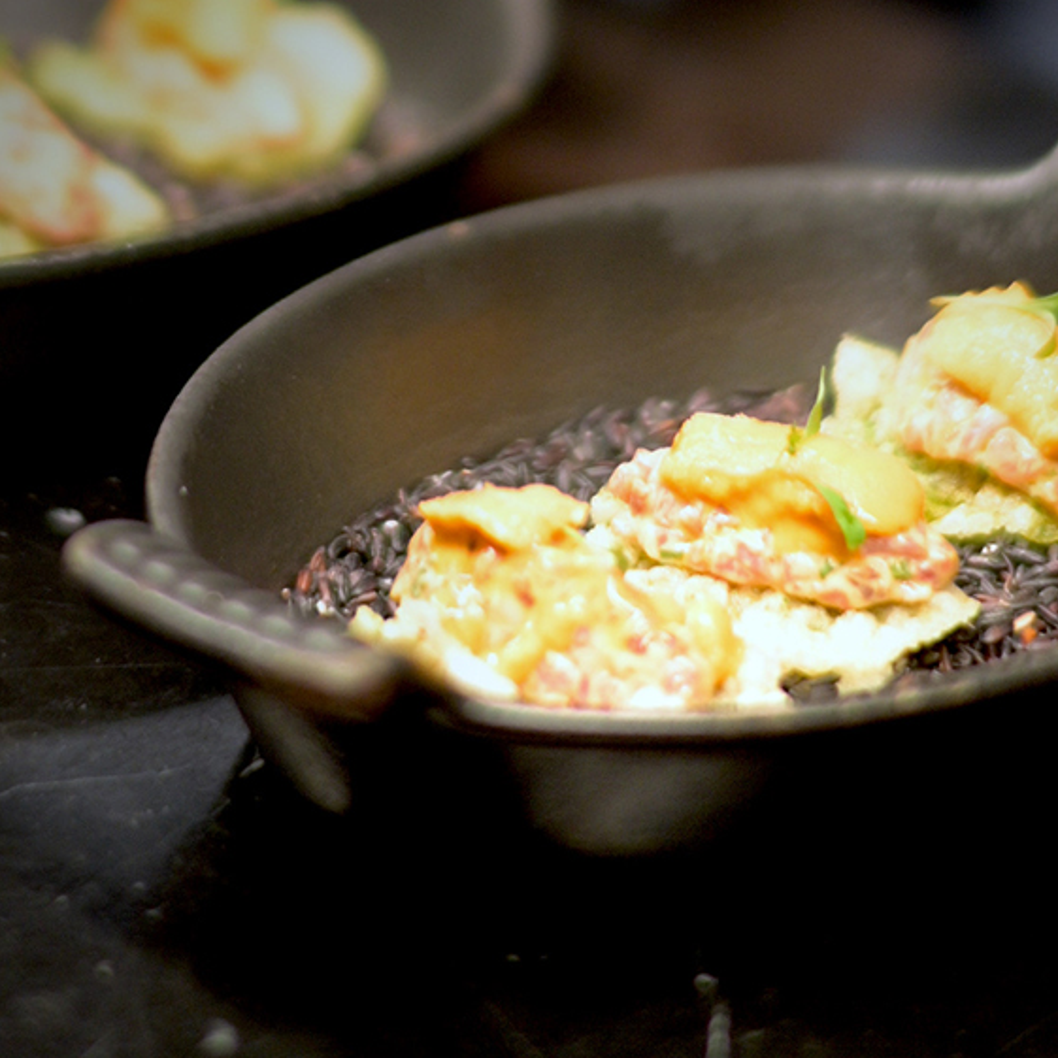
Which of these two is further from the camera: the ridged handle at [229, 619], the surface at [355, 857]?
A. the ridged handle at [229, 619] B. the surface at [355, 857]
B
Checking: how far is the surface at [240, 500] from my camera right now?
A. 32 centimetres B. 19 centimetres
A
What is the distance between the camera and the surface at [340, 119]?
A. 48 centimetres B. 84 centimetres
A
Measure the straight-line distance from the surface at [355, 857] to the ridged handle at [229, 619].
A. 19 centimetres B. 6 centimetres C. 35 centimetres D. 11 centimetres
B
